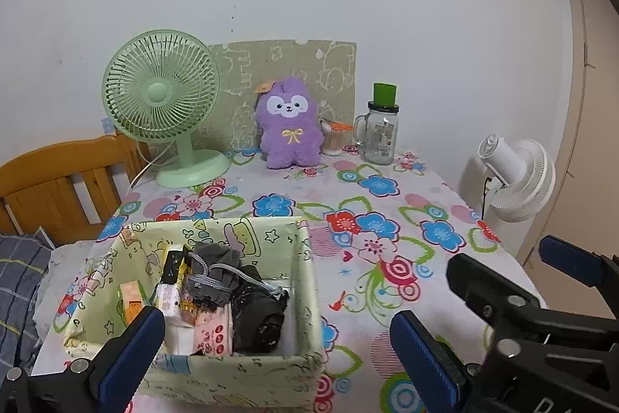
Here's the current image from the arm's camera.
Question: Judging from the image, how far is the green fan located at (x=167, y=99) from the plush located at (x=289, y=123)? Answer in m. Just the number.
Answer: 0.261

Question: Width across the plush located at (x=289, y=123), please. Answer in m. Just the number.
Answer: 0.133

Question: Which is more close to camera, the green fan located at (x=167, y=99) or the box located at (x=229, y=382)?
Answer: box

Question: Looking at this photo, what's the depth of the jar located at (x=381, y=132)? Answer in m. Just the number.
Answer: 0.540

